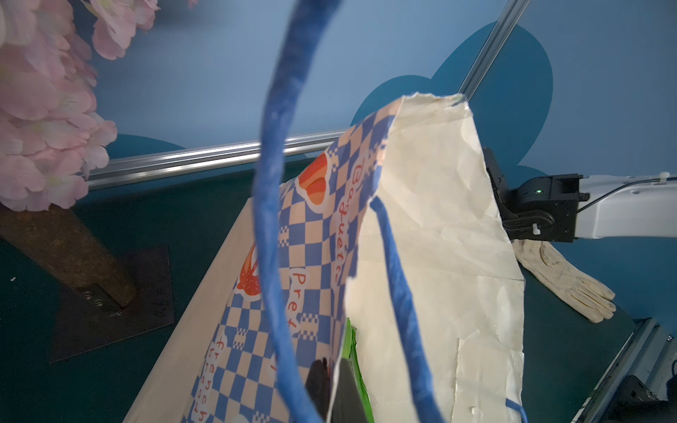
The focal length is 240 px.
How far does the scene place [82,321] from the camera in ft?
1.071

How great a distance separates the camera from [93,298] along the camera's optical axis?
0.299m

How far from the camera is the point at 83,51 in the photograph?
17.3 centimetres

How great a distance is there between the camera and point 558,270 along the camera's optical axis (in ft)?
1.857

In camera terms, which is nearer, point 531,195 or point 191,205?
point 531,195

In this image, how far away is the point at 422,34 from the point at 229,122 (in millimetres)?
459

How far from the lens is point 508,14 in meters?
0.570

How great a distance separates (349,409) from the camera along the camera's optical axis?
65 mm

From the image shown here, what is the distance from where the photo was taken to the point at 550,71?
556 millimetres

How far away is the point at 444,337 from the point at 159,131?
1.748ft

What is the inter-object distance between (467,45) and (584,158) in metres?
0.378

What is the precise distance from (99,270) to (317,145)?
453 millimetres

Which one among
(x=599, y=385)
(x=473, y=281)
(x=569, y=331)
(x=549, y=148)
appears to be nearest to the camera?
(x=473, y=281)

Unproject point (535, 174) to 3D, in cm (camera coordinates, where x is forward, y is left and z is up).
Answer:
(63.7, -54.3, 12.6)

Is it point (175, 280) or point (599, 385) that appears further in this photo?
point (599, 385)

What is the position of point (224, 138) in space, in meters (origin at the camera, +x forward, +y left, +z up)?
(0.496, 0.230, 0.169)

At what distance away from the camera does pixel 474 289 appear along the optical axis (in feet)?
0.699

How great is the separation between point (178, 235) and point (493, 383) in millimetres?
485

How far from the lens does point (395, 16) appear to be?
1.548 feet

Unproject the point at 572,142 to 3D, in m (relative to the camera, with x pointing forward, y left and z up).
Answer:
(0.560, -0.564, 0.183)

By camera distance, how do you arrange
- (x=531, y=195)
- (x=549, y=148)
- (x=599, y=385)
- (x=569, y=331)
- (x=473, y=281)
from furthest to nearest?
(x=549, y=148), (x=569, y=331), (x=599, y=385), (x=531, y=195), (x=473, y=281)

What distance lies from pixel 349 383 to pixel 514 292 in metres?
0.209
